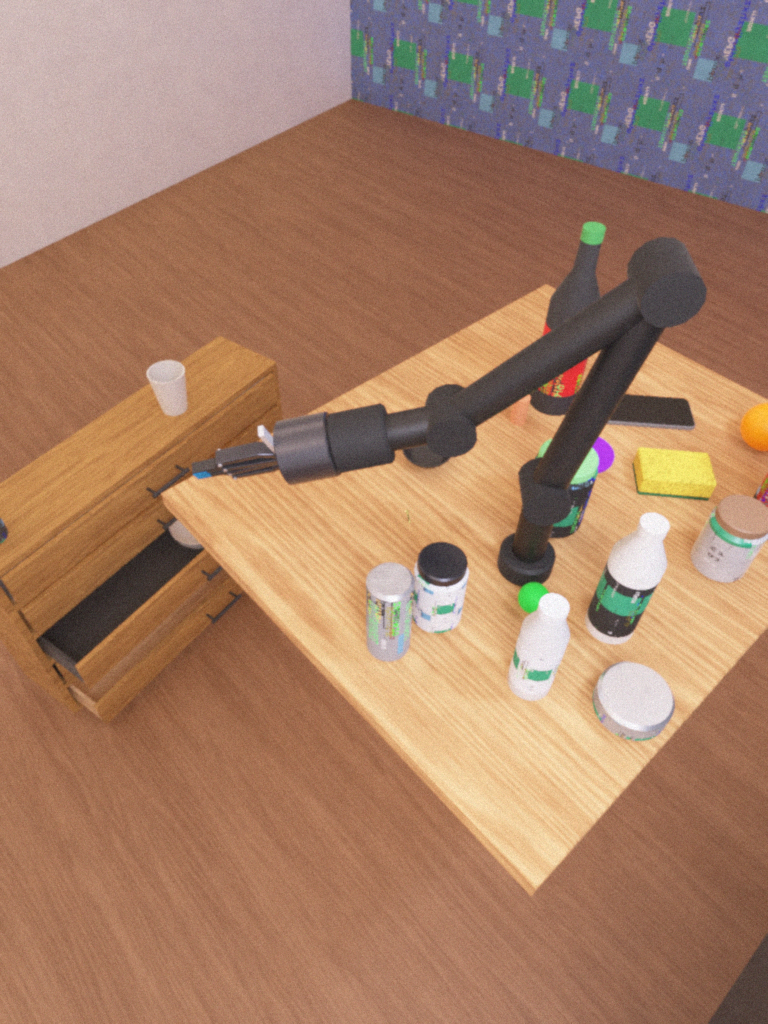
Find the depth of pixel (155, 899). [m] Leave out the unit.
1.518

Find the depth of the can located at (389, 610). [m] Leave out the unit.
0.779

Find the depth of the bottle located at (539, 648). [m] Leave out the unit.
0.753

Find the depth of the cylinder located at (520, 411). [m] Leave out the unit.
1.131

